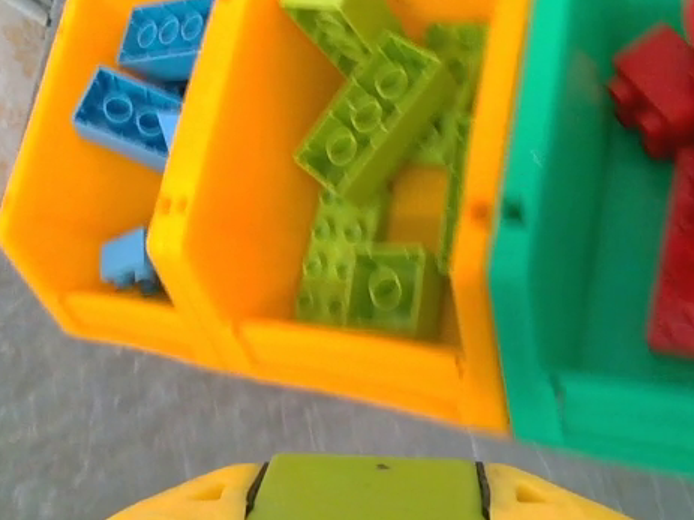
**Question:** Tell me the distance from the viewpoint to the lime green lego seen at x=366, y=505. Tell me briefly.
**Answer:** About 7.4 centimetres.

**Question:** Of point x=207, y=53 and point x=147, y=134, is the latter farther from the camera? Return a boolean.
**Answer:** true

**Question:** What is the distance between the camera and point x=490, y=51? Answer in a sentence.
**Answer:** It's roughly 16.3 centimetres from the lens.

**Question:** From where this photo was taken, how far away is point x=6, y=376? Tell me briefly.
**Answer:** Depth: 38.8 centimetres.

**Question:** depth from camera for point x=376, y=12
Answer in a sentence.
**Answer:** The camera is 23.4 centimetres from point x=376, y=12.

